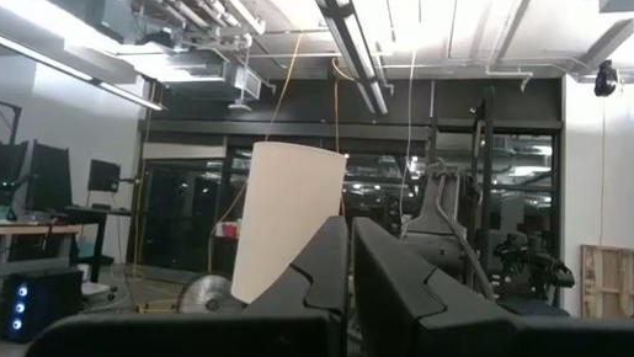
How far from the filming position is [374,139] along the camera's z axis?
5148 millimetres

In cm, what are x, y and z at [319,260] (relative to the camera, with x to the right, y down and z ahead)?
(0.1, 1.6, 7.7)

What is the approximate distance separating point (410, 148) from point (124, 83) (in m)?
3.74

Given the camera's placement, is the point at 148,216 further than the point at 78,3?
Yes

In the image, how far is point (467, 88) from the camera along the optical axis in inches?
198.00

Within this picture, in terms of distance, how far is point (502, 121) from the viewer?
16.114 feet

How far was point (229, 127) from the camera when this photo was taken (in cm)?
550.8

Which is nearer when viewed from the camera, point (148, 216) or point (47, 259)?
point (47, 259)

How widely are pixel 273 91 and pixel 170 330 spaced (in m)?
5.64

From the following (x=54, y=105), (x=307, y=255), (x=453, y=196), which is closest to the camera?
(x=307, y=255)

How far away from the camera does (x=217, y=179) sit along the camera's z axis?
536.4 centimetres

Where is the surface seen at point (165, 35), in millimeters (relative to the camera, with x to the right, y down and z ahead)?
(-1595, -1513, 4161)

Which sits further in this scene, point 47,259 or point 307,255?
point 47,259

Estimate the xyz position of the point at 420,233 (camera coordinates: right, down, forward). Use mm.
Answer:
(107, 56, 412)

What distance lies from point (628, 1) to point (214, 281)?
3.84 metres

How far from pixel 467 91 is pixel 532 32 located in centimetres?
118.5

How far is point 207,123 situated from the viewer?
18.224 ft

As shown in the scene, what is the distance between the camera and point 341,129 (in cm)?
525.4

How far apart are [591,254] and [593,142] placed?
127.9 cm

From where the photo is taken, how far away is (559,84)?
4774mm

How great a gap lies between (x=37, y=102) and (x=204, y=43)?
1941 mm

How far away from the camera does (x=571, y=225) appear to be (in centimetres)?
455.3

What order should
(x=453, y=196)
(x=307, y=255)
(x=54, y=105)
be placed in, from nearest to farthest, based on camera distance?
(x=307, y=255) < (x=453, y=196) < (x=54, y=105)
